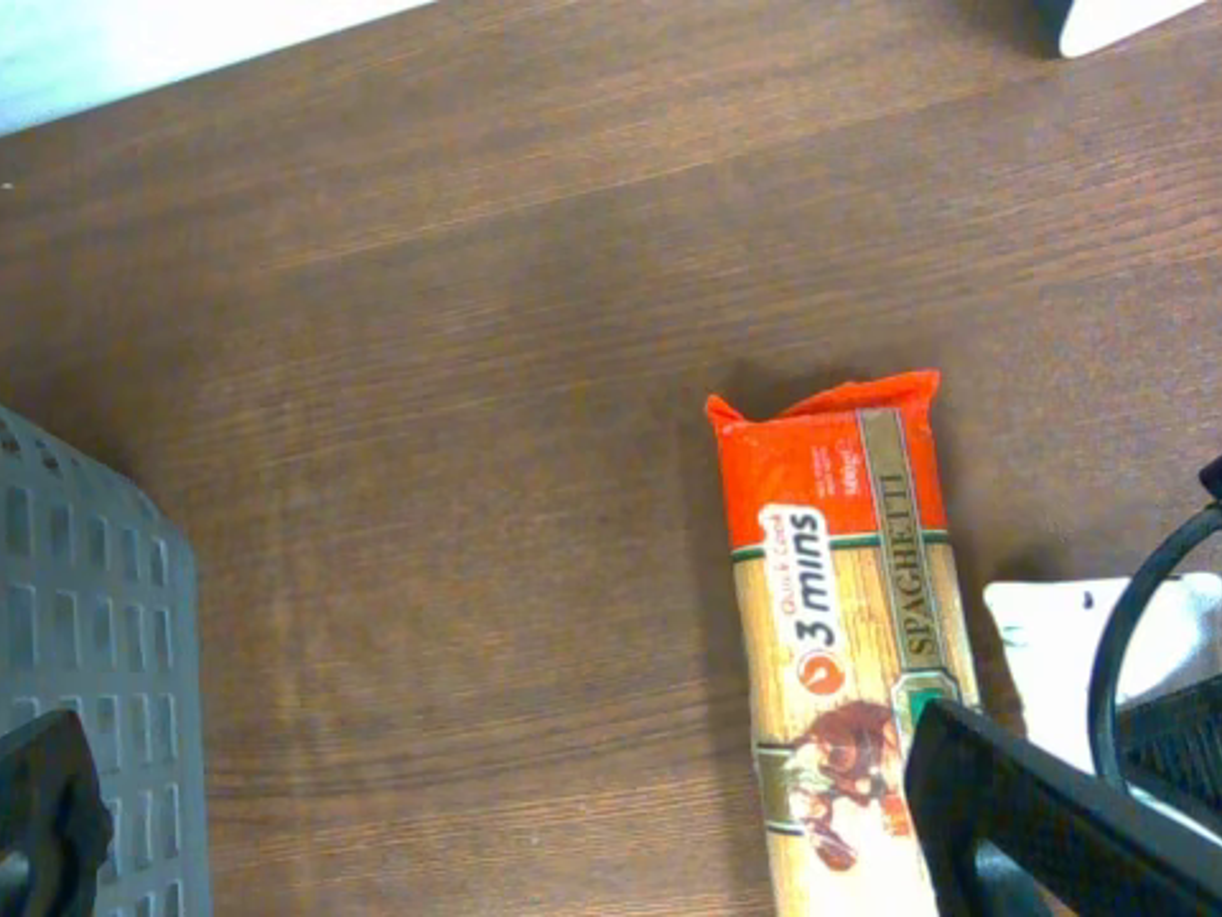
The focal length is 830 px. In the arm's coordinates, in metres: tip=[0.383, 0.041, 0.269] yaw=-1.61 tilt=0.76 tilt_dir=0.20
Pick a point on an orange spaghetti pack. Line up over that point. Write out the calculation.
Orange spaghetti pack: pixel (836, 508)
Going straight down, the gripper lands at: (642, 710)
Offset right in the picture ≈ 0.080 m
Offset up in the picture ≈ 0.077 m
Picture right, in the arm's axes = (cos(yaw), sin(yaw)) = (cos(-1.61), sin(-1.61)) = (-0.039, -0.999)
Picture up, in the arm's axes = (-sin(yaw), cos(yaw)) = (0.999, -0.039)
Move = offset right × picture right + offset up × picture up = 0.080 × (-0.039, -0.999) + 0.077 × (0.999, -0.039) = (0.074, -0.083) m
New position = tip + move = (0.383, 0.041) + (0.074, -0.083) = (0.457, -0.042) m
Distance to move = √(0.074² + (-0.083)²) = 0.111 m
Lined up before moving (within 0.02 m)? 0.111 ≥ 0.02, so no
